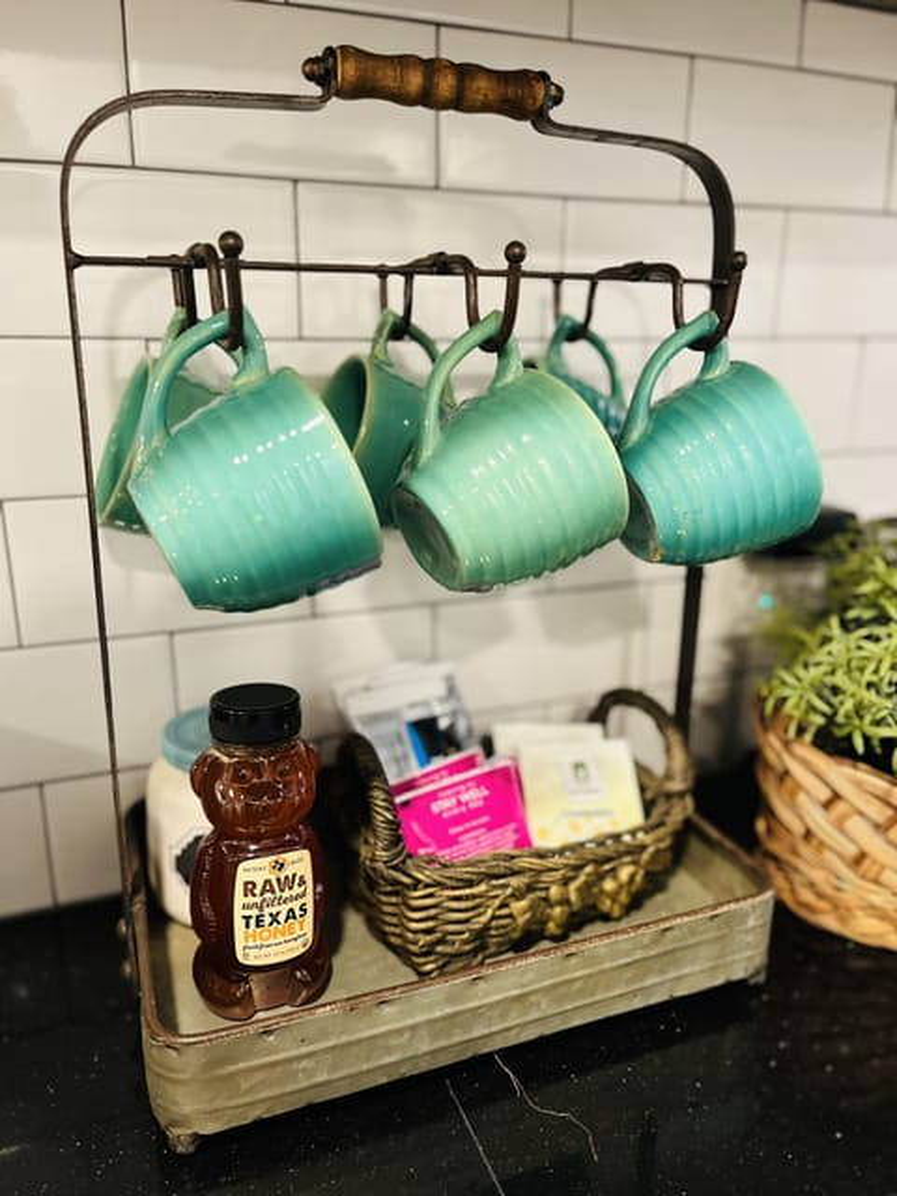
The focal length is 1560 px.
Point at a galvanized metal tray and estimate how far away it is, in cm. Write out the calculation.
Pixel: (428, 1010)
Edges: (148, 1054), (770, 920)
Span in the image = √((770 − 148)² + (1054 − 920)²) = 636 px
Physical span ≈ 33.2 cm
Distance from the camera = focal length × physical span / span in the image = 1560 × 33.2 / 636 = 81.4 cm
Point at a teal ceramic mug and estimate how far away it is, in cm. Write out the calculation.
Pixel: (249, 484)
Edges: (174, 342), (309, 593)
Span in the image = √((309 − 174)² + (593 − 342)²) = 285 px
Physical span ≈ 12.7 cm
Distance from the camera = focal length × physical span / span in the image = 1560 × 12.7 / 285 = 69.5 cm
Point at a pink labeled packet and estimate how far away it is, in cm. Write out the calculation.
Pixel: (466, 813)
Edges: (402, 828), (522, 800)
Span in the image = √((522 − 402)² + (828 − 800)²) = 123 px
Physical span ≈ 6.9 cm
Distance from the camera = focal length × physical span / span in the image = 1560 × 6.9 / 123 = 87.5 cm
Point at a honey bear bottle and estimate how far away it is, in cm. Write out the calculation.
Pixel: (258, 858)
Edges: (258, 683), (258, 1008)
Span in the image = 1008 − 683 = 325 px
Physical span ≈ 16.4 cm
Distance from the camera = focal length × physical span / span in the image = 1560 × 16.4 / 325 = 78.7 cm
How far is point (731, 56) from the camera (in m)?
0.96
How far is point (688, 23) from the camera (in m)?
0.94
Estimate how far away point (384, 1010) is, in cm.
78.4
